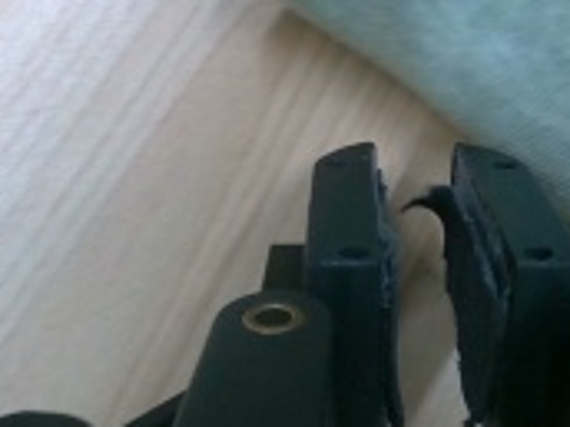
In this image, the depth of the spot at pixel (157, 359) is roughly 108 mm.
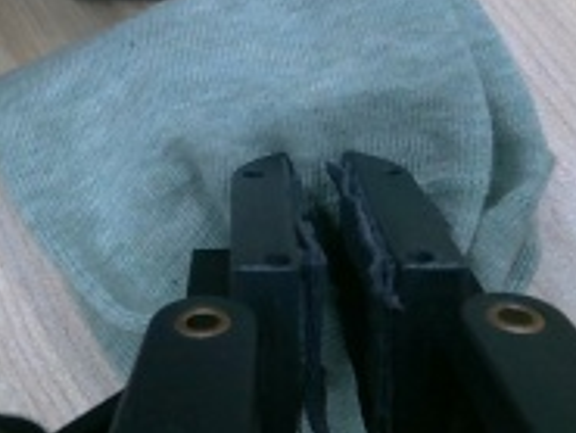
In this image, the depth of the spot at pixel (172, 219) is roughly 89 mm.
